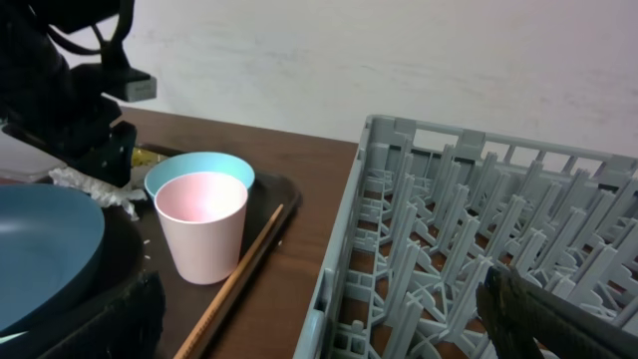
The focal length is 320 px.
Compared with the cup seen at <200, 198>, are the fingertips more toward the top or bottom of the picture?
The fingertips are closer to the bottom edge than the cup seen at <200, 198>.

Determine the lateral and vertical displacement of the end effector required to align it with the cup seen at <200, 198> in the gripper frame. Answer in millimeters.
It's 109mm left and 73mm down in the gripper's frame.

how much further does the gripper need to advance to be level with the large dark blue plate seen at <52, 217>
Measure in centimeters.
20.3cm.

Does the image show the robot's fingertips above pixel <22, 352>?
Yes.

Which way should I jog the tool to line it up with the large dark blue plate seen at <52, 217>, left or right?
Easy: left.

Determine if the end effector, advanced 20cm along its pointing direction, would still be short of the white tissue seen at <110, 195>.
yes

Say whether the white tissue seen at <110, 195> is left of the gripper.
yes

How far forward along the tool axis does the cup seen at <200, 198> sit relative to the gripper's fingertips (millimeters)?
195mm along the approach axis.

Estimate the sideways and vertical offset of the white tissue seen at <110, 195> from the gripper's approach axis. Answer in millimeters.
Go 235mm left and 98mm down.

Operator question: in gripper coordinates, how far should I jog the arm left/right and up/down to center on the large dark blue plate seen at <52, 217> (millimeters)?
Move 268mm left and 100mm down.

